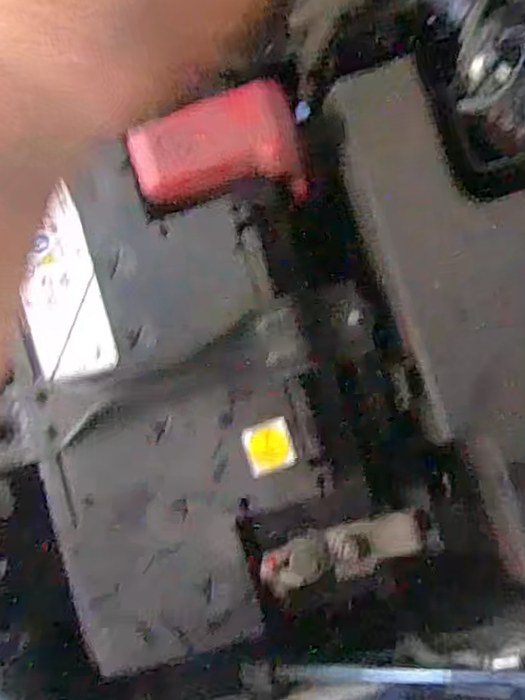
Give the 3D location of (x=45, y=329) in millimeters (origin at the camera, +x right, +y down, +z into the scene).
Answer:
(-115, -11, 317)

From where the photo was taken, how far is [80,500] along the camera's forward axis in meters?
0.313

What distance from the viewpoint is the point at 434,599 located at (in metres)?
0.291

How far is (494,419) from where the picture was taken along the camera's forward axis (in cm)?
30.3

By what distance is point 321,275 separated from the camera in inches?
12.13

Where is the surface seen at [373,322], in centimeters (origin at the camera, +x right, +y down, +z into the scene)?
(5.8, -1.5, 31.0)

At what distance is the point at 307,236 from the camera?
308 millimetres

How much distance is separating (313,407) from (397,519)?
0.071 m

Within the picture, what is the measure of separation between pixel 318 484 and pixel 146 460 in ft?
0.292

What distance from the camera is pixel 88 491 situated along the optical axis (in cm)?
31.1

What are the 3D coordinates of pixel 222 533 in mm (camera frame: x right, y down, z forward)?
(-20, 94, 303)

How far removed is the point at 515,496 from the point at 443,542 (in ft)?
0.141

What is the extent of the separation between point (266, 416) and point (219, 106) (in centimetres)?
15.7

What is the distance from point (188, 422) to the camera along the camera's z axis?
30.7 centimetres

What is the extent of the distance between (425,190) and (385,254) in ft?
0.128

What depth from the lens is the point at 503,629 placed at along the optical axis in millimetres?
280

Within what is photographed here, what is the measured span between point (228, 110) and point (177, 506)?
0.202 m

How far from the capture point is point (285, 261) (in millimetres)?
307
